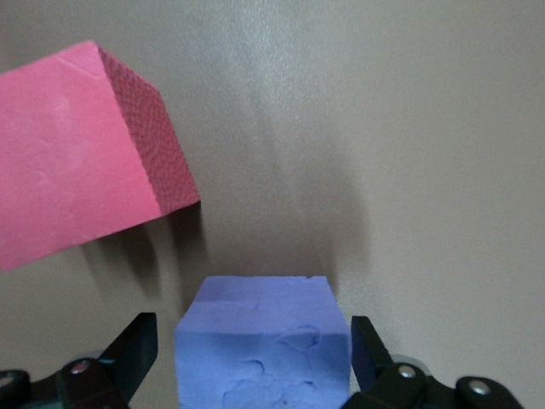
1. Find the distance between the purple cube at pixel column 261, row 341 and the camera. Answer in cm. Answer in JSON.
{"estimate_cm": 11.4}
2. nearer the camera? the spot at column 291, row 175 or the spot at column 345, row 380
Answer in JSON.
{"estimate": "spot at column 345, row 380"}
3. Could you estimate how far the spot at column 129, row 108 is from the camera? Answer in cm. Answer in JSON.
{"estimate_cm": 11.3}
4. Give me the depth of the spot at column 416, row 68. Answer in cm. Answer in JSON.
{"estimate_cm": 16.1}
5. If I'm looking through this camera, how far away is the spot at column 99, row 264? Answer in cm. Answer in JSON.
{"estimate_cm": 17.1}
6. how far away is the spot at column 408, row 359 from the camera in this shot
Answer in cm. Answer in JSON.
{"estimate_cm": 17.9}
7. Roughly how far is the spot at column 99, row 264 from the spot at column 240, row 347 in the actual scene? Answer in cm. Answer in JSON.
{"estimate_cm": 10.0}
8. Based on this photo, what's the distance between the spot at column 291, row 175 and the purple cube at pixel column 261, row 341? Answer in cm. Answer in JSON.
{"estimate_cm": 8.3}
